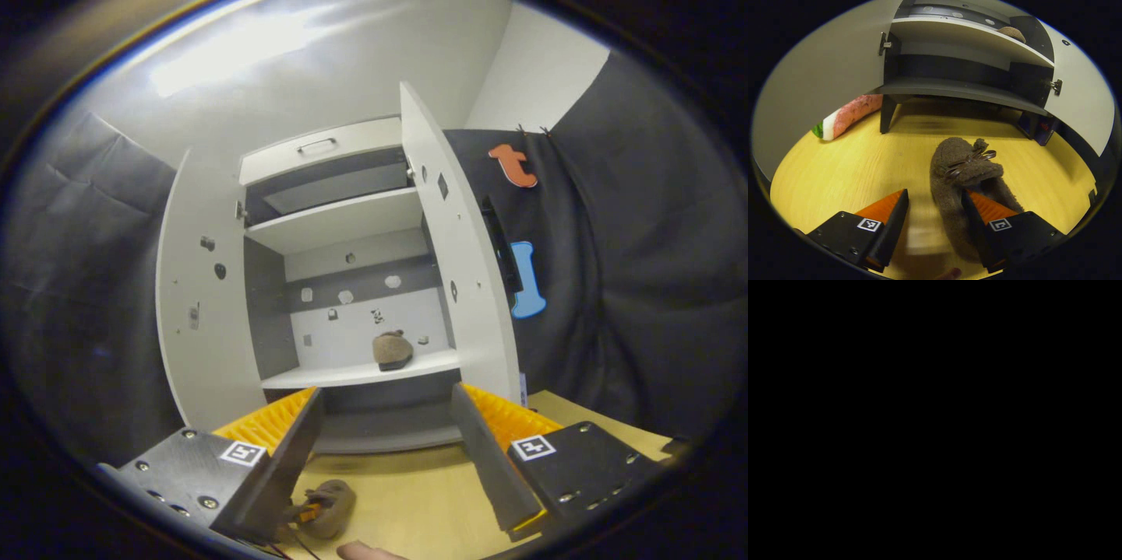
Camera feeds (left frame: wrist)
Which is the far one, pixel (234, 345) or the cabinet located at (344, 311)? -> The cabinet located at (344, 311)
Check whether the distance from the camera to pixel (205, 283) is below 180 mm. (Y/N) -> N
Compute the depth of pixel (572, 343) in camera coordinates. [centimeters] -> 73.5 cm
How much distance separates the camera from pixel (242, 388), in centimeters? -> 43.6 cm
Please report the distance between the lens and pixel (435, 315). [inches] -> 30.4 in
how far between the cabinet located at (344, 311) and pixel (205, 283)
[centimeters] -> 47.4 cm
